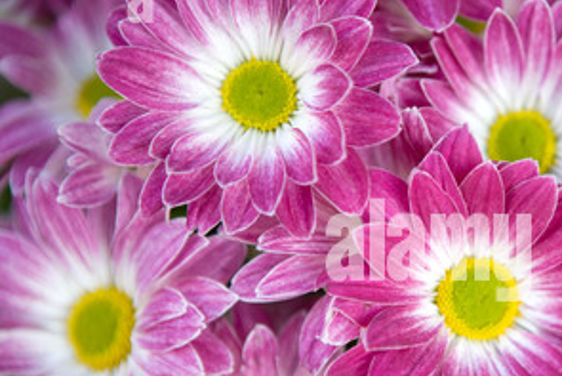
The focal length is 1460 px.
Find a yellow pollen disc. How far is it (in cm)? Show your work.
Position in the image: (101, 329)
Edge pixels: (96, 369), (107, 289)
Size in pixels = sqrt((107 - 96)**2 + (369 - 289)**2) = 81 px
Actual size ~ 1.5 cm
Depth = focal length * actual size / size in pixels = 1460 * 1.5 / 81 = 27.0 cm
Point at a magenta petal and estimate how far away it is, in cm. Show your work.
Position in the image: (149, 77)
Edge pixels: (100, 62), (193, 92)
Size in pixels = sqrt((193 - 100)**2 + (92 - 62)**2) = 98 px
Actual size ~ 1.7 cm
Depth = focal length * actual size / size in pixels = 1460 * 1.7 / 98 = 25.3 cm
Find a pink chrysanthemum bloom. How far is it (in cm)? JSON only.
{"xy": [484, 300], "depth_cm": 25.9}
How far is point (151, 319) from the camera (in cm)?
25.9
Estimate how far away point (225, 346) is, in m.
0.261
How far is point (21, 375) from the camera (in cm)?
27.3
